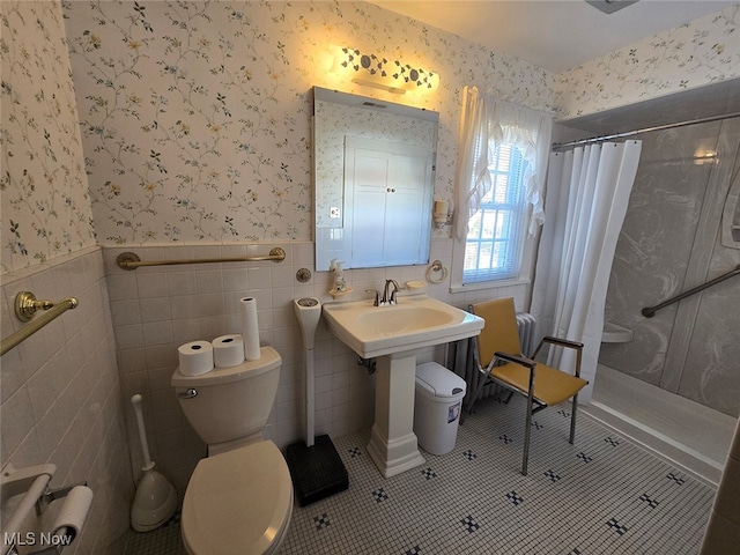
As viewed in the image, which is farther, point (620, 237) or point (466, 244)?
point (620, 237)

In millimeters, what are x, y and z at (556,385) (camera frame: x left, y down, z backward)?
(-1098, 636, -1792)

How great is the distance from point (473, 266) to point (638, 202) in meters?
1.67

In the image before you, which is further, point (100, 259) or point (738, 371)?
point (738, 371)

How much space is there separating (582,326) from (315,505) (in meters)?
2.05

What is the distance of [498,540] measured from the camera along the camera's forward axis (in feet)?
4.33

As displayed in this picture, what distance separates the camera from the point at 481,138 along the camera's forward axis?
1.86 meters

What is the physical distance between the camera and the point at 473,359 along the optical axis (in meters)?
2.09

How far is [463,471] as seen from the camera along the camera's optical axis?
1669 millimetres

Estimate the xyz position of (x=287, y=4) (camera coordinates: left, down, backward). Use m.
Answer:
(0.36, -1.20, -1.34)

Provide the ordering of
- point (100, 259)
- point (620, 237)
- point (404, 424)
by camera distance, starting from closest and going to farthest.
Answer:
point (100, 259) → point (404, 424) → point (620, 237)

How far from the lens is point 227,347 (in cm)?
128

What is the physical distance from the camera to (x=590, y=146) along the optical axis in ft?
6.77

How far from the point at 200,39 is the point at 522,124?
5.96 feet

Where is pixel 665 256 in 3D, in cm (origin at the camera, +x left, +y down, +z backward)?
(-237, -17, -245)

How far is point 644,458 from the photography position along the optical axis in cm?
178

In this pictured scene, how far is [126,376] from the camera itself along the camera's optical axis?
134 cm

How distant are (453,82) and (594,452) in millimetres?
2345

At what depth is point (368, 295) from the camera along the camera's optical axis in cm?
179

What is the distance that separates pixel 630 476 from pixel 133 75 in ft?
9.89

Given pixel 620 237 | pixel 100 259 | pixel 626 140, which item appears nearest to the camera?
pixel 100 259

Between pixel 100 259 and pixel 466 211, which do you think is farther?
pixel 466 211

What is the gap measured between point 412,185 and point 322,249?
656 mm
